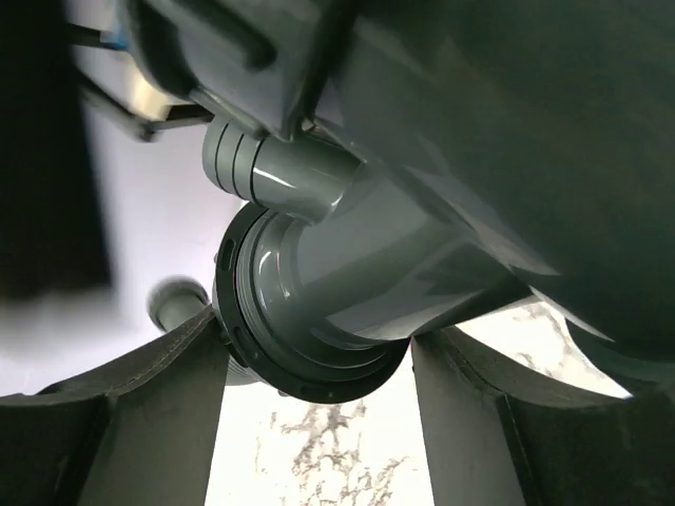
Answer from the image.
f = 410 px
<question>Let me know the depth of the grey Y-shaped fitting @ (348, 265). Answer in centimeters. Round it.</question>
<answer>8 cm</answer>
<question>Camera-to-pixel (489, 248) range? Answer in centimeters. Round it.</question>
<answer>6 cm</answer>
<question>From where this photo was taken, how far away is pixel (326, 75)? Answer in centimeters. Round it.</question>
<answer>5 cm</answer>
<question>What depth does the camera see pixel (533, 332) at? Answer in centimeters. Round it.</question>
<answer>31 cm</answer>
